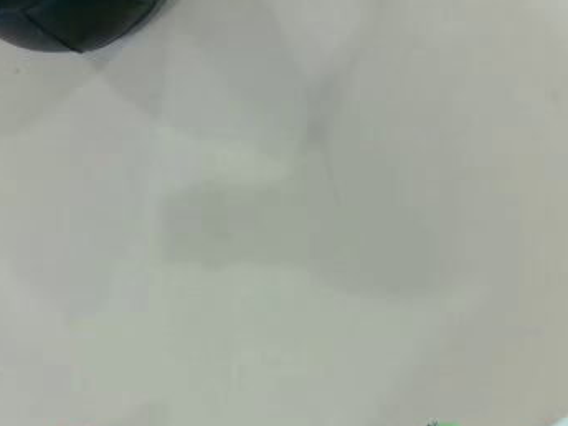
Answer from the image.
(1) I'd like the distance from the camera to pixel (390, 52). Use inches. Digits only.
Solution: 9.4
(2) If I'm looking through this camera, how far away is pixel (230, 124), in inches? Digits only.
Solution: 9.8
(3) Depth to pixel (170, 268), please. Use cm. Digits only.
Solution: 26.6
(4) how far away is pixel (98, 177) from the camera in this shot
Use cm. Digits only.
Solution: 25.5
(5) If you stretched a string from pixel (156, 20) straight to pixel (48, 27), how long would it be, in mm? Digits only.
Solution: 77
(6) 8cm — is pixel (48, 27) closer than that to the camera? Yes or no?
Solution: no
